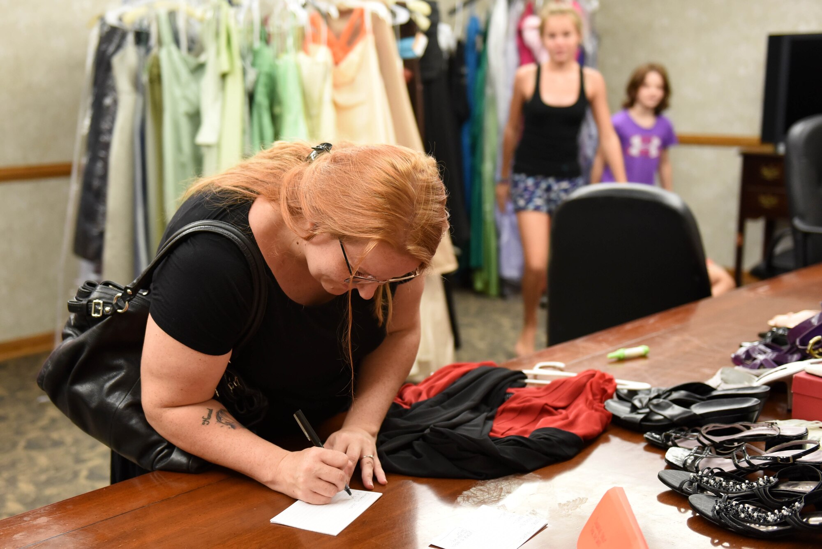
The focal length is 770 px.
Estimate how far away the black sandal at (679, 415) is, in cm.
132.2
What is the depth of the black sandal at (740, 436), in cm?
121.1
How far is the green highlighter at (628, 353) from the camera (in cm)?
172.3
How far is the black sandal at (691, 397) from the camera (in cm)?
139.6
